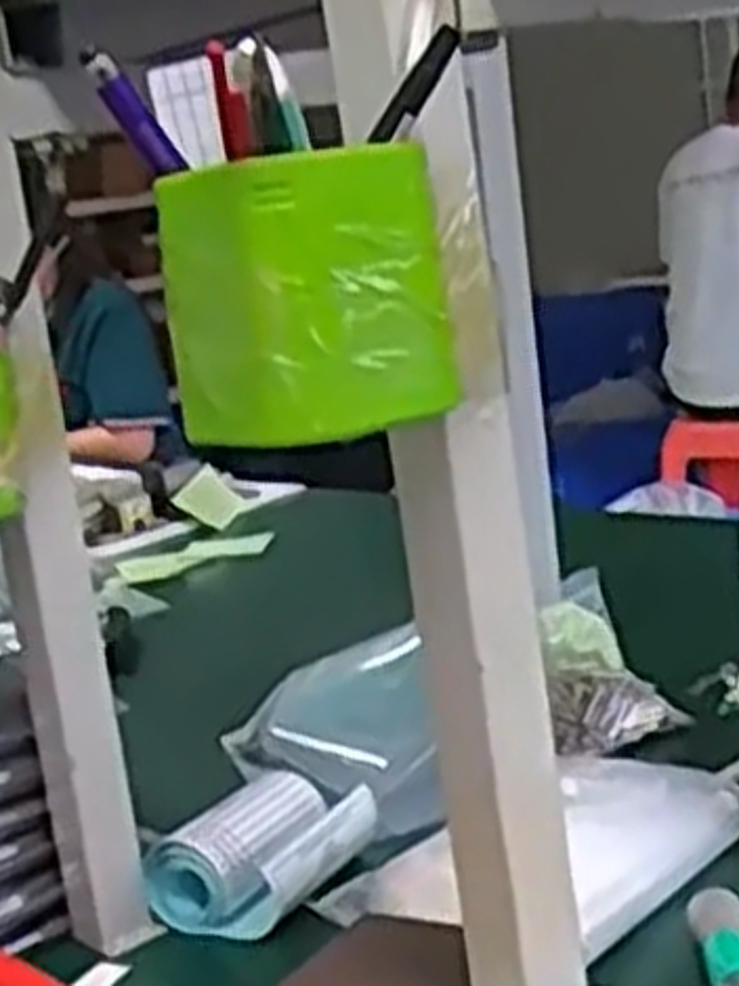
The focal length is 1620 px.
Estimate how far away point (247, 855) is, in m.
0.808
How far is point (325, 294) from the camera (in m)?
0.451
